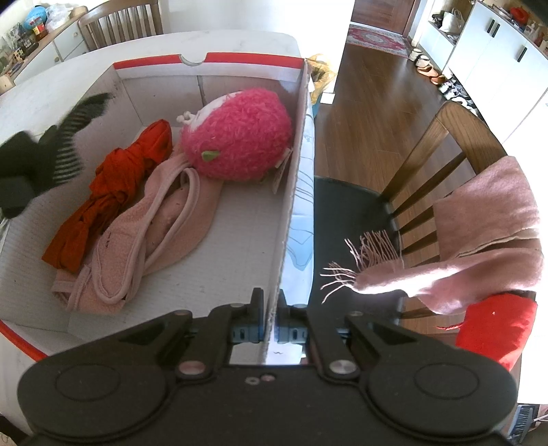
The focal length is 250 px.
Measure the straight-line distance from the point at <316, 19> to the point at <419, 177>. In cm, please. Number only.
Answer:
95.1
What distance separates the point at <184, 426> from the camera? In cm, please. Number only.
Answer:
3.7
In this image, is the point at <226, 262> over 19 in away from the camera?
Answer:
No.
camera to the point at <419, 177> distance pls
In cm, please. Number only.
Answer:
115.5
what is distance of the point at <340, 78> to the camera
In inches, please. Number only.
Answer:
58.4
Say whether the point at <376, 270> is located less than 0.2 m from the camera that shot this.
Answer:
No.
